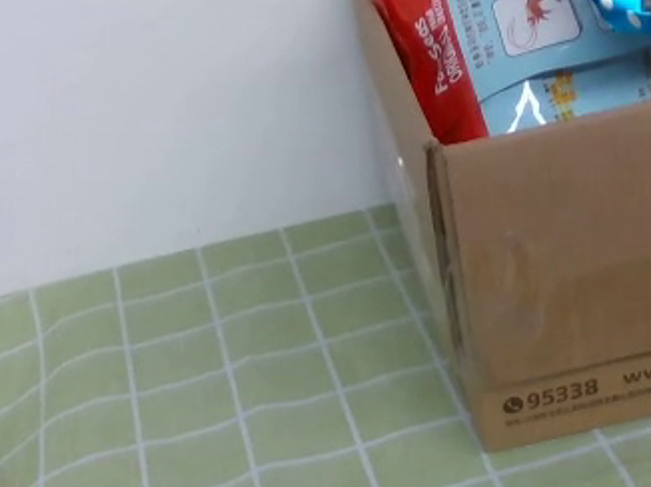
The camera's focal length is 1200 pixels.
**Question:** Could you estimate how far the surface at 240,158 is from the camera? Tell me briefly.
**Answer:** 27.0 inches from the camera.

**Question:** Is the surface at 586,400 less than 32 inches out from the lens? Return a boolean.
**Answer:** True

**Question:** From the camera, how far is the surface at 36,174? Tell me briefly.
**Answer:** 26.5 inches or so.

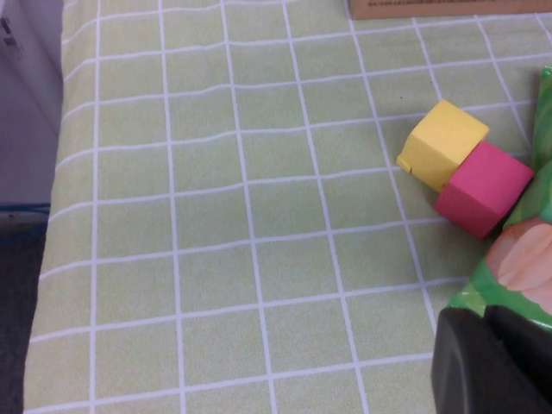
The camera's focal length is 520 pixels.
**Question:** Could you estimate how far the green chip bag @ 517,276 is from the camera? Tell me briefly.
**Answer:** 10.4 inches from the camera.

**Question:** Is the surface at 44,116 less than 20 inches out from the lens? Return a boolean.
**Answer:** False

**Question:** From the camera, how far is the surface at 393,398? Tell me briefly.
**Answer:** 11.5 inches or so.

